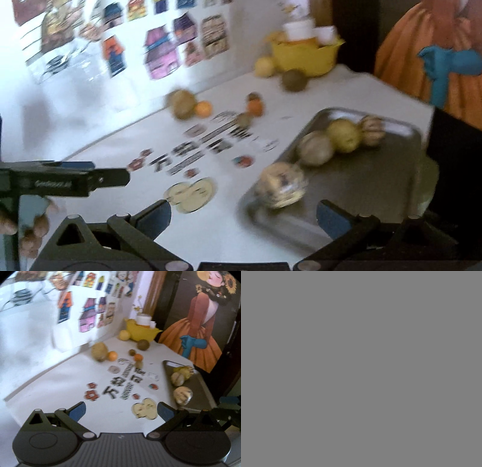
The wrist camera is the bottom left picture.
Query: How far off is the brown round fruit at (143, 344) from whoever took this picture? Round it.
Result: 50 centimeters
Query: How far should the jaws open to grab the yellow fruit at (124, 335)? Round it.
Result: 6 centimeters
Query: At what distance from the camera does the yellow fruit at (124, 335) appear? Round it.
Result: 53 centimeters
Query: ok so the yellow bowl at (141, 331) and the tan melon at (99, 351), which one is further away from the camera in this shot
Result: The yellow bowl
